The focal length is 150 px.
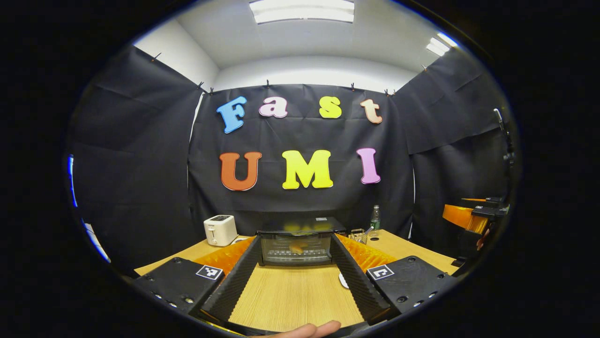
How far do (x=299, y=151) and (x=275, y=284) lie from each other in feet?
2.741

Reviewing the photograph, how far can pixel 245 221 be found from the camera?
0.862 meters

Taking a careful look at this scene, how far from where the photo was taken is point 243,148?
94.1 centimetres

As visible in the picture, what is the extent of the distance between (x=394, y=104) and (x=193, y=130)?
5.632 feet

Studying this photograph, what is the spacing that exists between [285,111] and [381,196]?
983mm

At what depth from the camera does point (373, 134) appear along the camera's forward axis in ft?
3.284

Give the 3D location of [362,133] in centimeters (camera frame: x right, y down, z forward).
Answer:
(47.8, -33.0, 100.1)

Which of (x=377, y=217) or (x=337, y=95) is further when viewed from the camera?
(x=337, y=95)

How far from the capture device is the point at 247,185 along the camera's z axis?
0.903m

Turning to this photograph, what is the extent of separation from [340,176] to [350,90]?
2.884ft

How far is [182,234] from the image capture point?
0.683m

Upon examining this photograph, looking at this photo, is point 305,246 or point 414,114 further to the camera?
point 414,114

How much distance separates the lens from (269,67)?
116.0 centimetres

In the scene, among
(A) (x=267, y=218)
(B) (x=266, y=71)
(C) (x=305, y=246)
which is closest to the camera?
(C) (x=305, y=246)

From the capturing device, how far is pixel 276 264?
44.1 centimetres

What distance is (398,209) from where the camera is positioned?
86.9cm

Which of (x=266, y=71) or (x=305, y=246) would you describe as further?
(x=266, y=71)

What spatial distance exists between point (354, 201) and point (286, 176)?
1.549ft

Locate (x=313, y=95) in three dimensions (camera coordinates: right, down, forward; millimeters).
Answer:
(122, -702, 1040)

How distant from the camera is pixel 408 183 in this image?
2.902ft

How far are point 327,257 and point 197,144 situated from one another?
1126mm

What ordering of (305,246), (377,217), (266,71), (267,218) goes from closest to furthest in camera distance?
(305,246) → (377,217) → (267,218) → (266,71)

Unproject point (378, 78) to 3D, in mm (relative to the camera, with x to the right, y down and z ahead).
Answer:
(901, -1209, 1178)
